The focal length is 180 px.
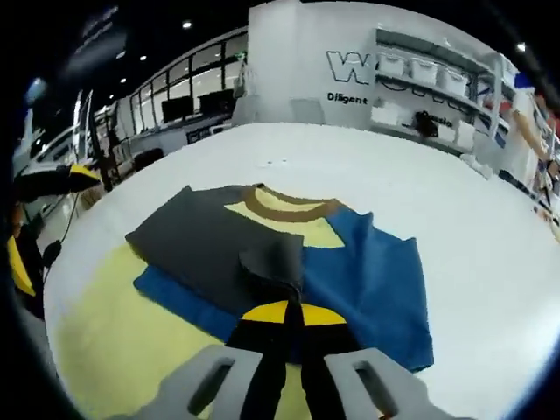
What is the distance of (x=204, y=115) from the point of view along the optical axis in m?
2.122

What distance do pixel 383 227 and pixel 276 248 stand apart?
13.3cm

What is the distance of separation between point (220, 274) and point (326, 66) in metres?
2.656

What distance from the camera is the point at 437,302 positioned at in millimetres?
119

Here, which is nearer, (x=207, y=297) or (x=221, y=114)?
(x=207, y=297)

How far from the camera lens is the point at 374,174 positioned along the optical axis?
33.6cm

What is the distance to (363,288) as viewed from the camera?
0.137 metres

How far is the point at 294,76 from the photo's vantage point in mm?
1919

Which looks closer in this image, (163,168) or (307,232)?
(307,232)

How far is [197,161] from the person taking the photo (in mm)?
442

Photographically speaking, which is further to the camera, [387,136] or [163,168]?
[387,136]

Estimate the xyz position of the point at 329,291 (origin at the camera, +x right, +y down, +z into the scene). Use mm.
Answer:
(31, 58, 137)

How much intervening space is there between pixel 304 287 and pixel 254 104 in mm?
2081

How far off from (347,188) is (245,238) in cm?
18.4

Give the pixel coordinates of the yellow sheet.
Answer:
[96, 324]

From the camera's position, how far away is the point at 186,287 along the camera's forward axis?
142mm

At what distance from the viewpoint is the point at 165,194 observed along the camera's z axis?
0.301m

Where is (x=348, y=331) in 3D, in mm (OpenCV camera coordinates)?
(27, 52, 72)
